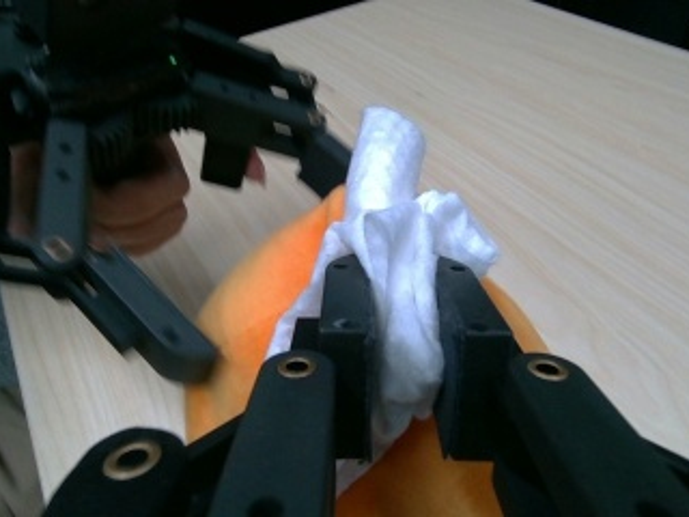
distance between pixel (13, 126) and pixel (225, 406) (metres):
0.114
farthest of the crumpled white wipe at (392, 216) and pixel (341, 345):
crumpled white wipe at (392, 216)
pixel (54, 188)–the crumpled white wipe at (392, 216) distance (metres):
0.096
